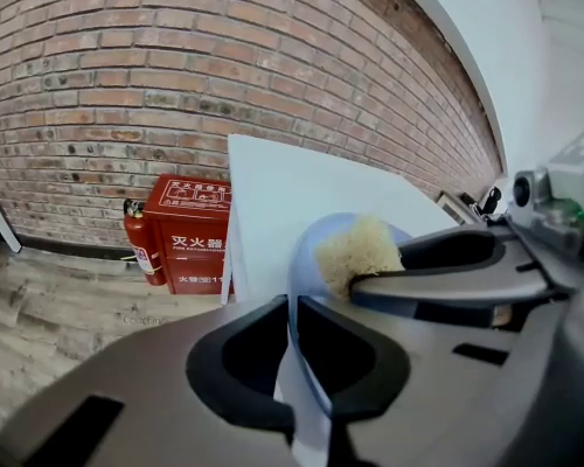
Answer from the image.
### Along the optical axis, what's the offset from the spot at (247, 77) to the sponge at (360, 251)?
about -29.9 cm

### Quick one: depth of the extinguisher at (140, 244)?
about 57.5 cm

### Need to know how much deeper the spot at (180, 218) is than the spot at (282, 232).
about 25.6 cm

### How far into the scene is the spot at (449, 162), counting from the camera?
about 100.9 cm

